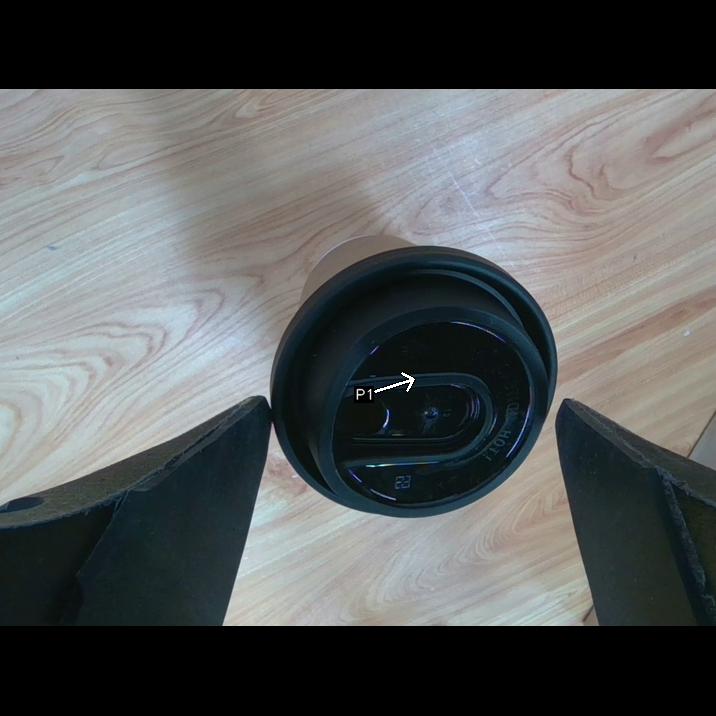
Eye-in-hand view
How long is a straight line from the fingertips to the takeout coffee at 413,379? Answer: Roughly 1.0 inches
